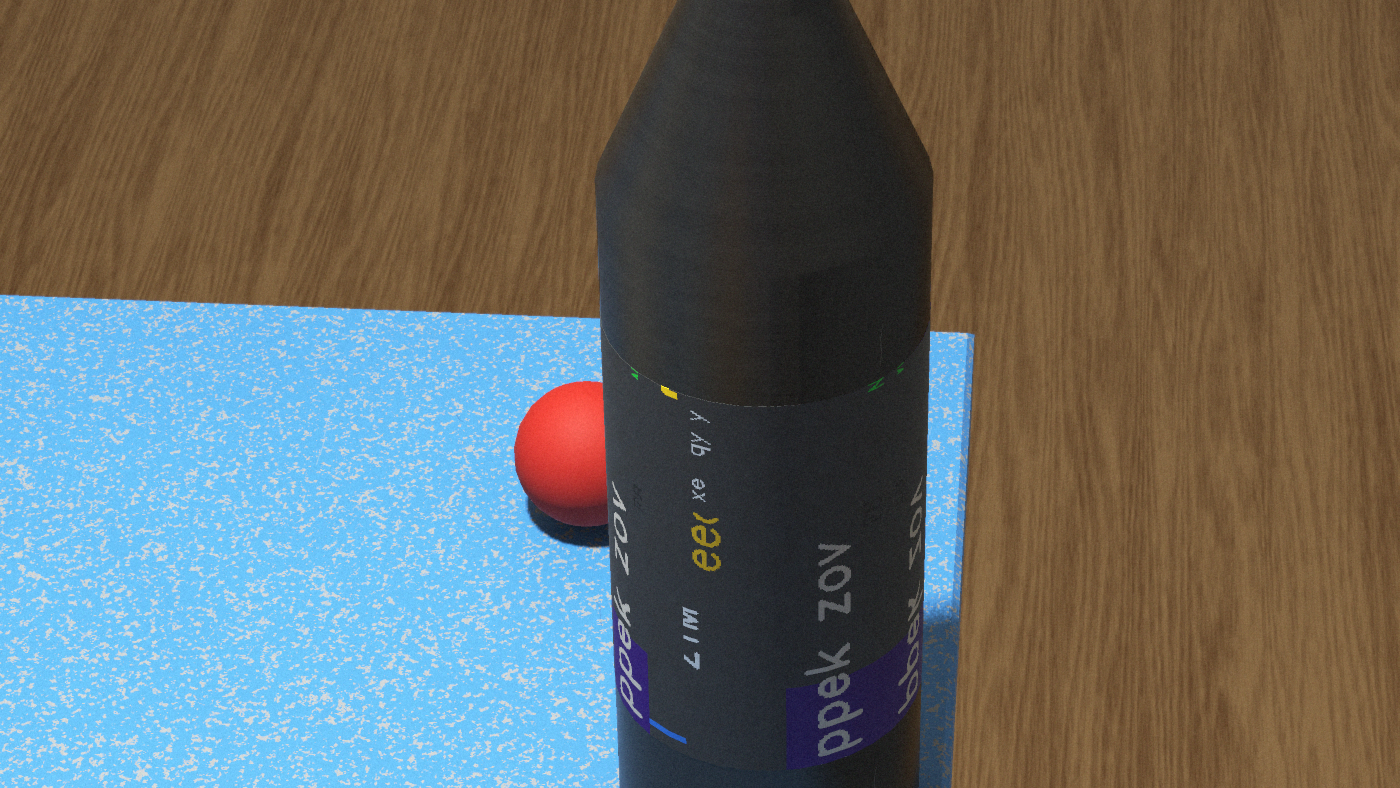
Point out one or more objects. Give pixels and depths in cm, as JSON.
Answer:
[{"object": "ball", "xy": [565, 454], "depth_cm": 102.8}]

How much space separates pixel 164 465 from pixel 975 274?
1370 millimetres

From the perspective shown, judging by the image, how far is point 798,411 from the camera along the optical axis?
85.1cm

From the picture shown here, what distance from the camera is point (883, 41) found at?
2626mm

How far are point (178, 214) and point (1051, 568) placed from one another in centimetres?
65.0

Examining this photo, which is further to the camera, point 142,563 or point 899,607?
point 142,563

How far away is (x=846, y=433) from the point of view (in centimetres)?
86.0

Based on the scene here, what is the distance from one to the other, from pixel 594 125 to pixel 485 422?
1.469 meters

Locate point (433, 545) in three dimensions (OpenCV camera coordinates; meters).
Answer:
(-0.073, 0.042, 1.049)

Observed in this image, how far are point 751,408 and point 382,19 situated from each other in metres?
1.843

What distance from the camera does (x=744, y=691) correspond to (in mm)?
902

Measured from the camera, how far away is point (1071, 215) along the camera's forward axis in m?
2.456

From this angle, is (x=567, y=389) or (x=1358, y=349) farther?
(x=1358, y=349)

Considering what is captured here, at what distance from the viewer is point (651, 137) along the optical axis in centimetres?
83.3

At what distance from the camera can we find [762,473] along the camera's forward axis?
0.861 m

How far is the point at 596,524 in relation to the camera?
1.044 metres

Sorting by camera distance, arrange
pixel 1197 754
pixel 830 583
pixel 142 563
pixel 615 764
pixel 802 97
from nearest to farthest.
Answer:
pixel 802 97
pixel 830 583
pixel 615 764
pixel 142 563
pixel 1197 754

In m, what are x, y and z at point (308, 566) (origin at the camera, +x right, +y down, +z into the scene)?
(-0.107, 0.047, 1.042)
